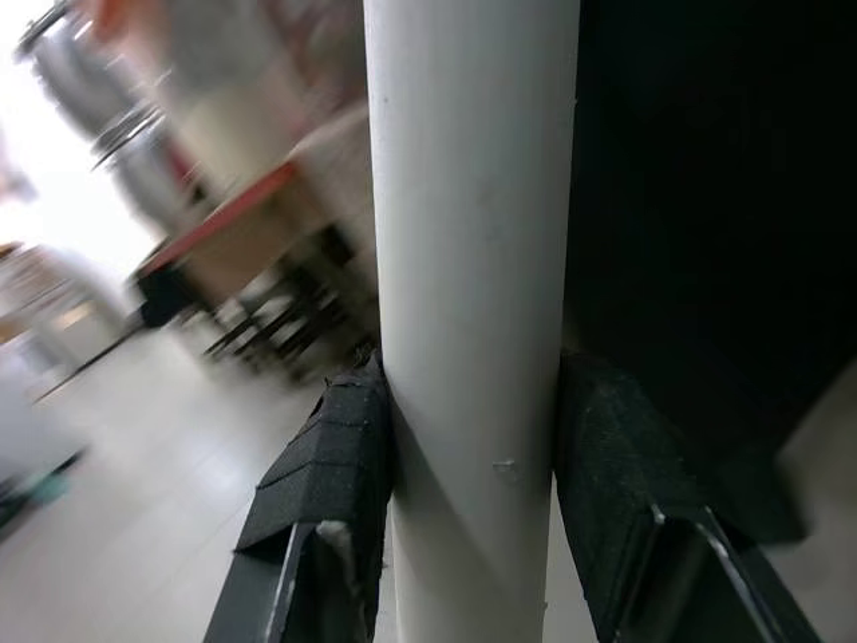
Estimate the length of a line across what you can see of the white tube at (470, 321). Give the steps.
Real size ~ 2.7 cm
Endpoints: (382, 321), (560, 321)
Size in pixels = 560 - 382 = 178 px
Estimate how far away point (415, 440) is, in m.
0.085
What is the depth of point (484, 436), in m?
0.082
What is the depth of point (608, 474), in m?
0.069
